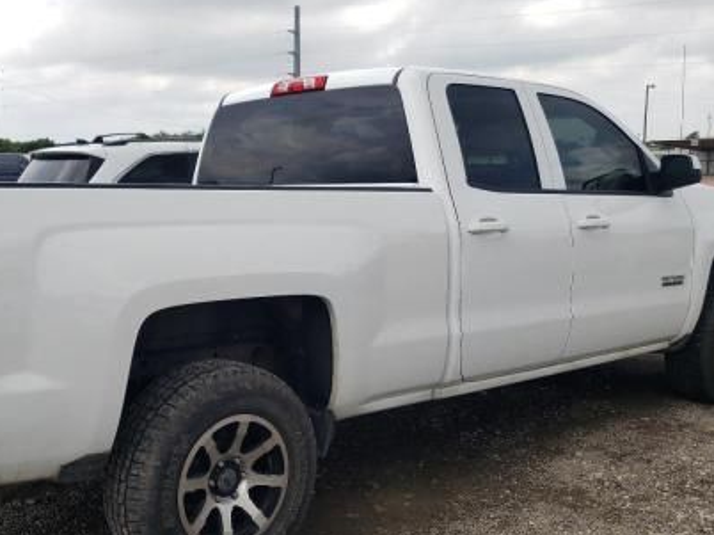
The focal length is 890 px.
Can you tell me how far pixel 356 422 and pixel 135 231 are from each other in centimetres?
279

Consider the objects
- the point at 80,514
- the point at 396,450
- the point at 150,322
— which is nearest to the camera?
the point at 150,322

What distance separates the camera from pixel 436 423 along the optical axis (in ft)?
16.8

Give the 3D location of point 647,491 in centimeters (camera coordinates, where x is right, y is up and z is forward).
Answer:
(131, -102, 413)

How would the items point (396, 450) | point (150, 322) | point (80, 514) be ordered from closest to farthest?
point (150, 322) < point (80, 514) < point (396, 450)

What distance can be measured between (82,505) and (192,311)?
1.30m

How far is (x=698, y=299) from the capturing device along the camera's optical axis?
528cm

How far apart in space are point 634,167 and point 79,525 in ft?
11.3

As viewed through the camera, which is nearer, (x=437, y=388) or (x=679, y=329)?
(x=437, y=388)

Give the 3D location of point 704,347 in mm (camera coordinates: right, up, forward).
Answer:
(2024, -475, 5403)

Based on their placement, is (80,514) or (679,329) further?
(679,329)

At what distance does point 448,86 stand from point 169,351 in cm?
180

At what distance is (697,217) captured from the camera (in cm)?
528

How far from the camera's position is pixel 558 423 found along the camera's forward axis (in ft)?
17.0

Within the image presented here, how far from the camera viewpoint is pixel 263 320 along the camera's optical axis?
3.46m

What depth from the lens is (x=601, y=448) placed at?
15.6ft

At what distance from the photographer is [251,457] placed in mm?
3098

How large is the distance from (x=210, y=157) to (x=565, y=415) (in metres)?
2.57

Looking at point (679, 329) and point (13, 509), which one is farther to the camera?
point (679, 329)

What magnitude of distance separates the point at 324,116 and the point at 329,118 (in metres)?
0.04

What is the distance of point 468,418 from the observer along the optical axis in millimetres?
5226

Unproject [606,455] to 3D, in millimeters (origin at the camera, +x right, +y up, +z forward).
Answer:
(1266, -963, 4624)

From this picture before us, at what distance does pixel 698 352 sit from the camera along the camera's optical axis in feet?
17.8
